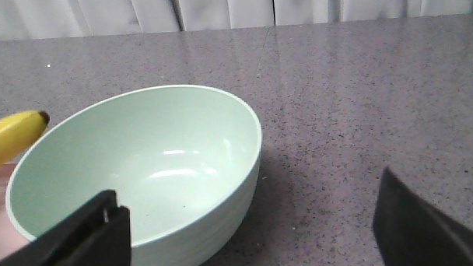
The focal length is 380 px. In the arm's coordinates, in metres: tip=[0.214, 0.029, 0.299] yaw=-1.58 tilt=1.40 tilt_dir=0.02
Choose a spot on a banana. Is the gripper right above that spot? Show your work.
Banana: pixel (19, 130)
Where the gripper would land: below the image
Gap right in the image ≈ -0.260 m
Gap up in the image ≈ 0.256 m
Image right, in the arm's axes = (cos(yaw), sin(yaw)) = (cos(-1.58), sin(-1.58)) = (-0.009, -1.000)
Image up, in the arm's axes = (-sin(yaw), cos(yaw)) = (1.000, -0.009)
Move = gap right × image right + gap up × image up = -0.260 × (-0.009, -1.000) + 0.256 × (1.000, -0.009) = (0.258, 0.258) m
Target = tip + move = (0.214, 0.029) + (0.258, 0.258) = (0.472, 0.287) m
Distance to move = √(0.258² + 0.258²) = 0.365 m
Lined up (within 0.02 m)? 0.365 ≥ 0.02, so no
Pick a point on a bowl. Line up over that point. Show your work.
Bowl: pixel (176, 148)
Where the gripper would land: below the image
Gap right in the image ≈ -0.099 m
Gap up in the image ≈ 0.245 m
Image right, in the arm's axes = (cos(yaw), sin(yaw)) = (cos(-1.58), sin(-1.58)) = (-0.009, -1.000)
Image up, in the arm's axes = (-sin(yaw), cos(yaw)) = (1.000, -0.009)
Move = gap right × image right + gap up × image up = -0.099 × (-0.009, -1.000) + 0.245 × (1.000, -0.009) = (0.246, 0.097) m
Target = tip + move = (0.214, 0.029) + (0.246, 0.097) = (0.460, 0.126) m
Distance to move = √(0.246² + 0.097²) = 0.264 m
Lined up before the move (within 0.02 m)? 0.264 ≥ 0.02, so no
